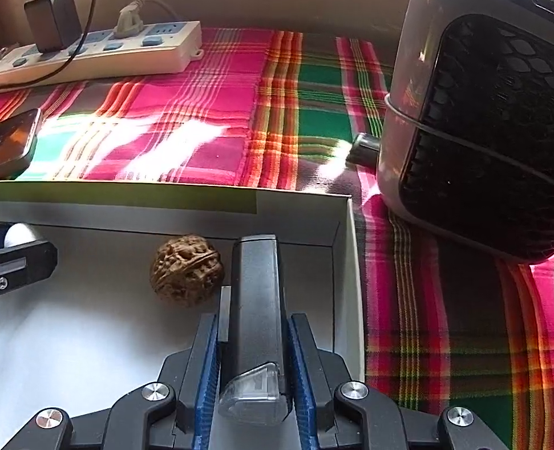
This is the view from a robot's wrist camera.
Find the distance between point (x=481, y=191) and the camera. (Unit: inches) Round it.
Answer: 5 in.
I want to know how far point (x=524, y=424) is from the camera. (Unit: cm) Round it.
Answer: 11 cm.
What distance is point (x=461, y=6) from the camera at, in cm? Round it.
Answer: 9 cm.
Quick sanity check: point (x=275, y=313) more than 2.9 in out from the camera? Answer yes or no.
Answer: Yes.
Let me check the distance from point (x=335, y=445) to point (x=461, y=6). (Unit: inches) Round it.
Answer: 5 in.
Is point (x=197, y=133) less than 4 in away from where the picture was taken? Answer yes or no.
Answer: No.
